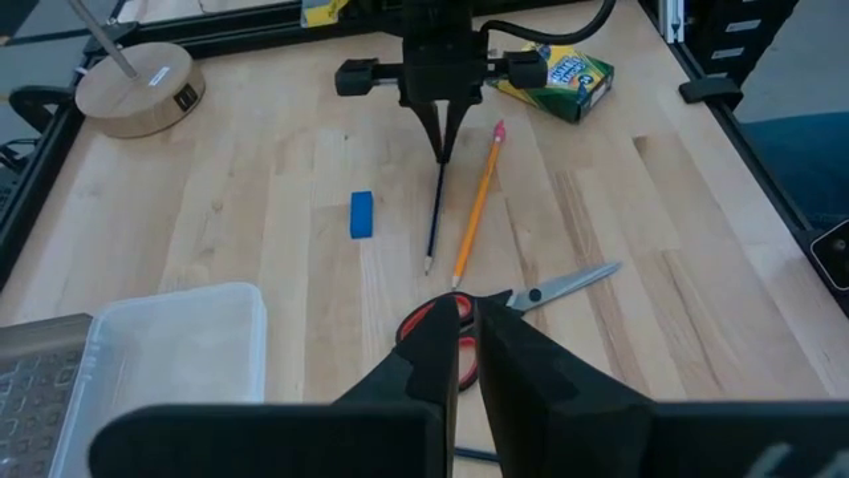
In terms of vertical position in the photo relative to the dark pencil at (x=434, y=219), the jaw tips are further down.
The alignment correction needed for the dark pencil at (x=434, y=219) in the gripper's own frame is 0.5 centimeters left and 6.1 centimeters down.
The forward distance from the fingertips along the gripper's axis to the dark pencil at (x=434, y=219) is 28.7 centimeters.
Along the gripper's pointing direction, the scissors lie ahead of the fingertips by 21.5 centimeters.
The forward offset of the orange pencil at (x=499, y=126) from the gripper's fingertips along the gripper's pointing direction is 37.4 centimeters.
